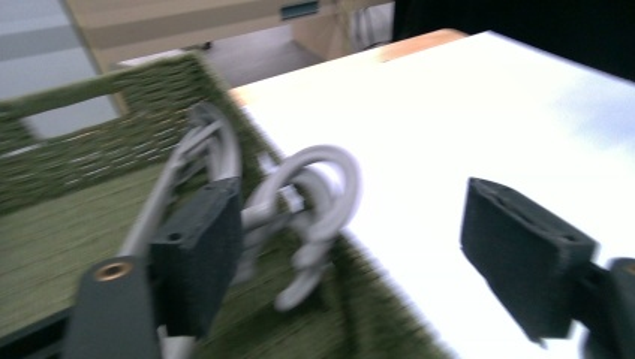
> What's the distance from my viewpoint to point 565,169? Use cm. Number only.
37.9
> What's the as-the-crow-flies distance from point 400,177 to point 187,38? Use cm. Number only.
127.5
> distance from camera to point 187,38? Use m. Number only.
1.321
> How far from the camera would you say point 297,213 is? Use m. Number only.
0.204
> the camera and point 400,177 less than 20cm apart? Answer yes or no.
No.
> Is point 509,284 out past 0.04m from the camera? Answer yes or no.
Yes.
